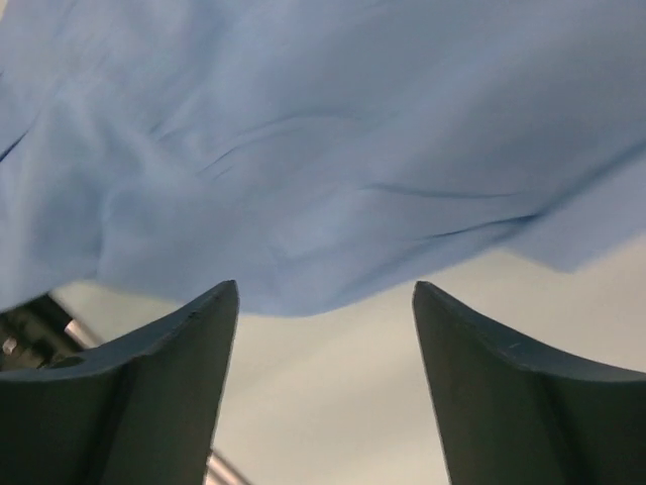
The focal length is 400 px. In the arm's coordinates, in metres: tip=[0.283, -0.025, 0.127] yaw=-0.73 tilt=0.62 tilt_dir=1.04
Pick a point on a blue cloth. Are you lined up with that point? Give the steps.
Blue cloth: at (317, 152)
Spot straight below the gripper: (351, 214)
Error right in the image ≈ -0.022 m
Error up in the image ≈ 0.041 m
Image right, in the arm's axes = (cos(yaw), sin(yaw)) = (cos(-0.73), sin(-0.73)) = (0.745, -0.667)
Image up, in the arm's axes = (-sin(yaw), cos(yaw)) = (0.667, 0.745)
Move = error right × image right + error up × image up = -0.022 × (0.745, -0.667) + 0.041 × (0.667, 0.745) = (0.011, 0.045) m
Target = tip + move = (0.283, -0.025) + (0.011, 0.045) = (0.294, 0.020) m
Length of the move = √(0.011² + 0.045²) = 0.046 m
Lined up (within 0.02 m)? 0.046 ≥ 0.02, so no
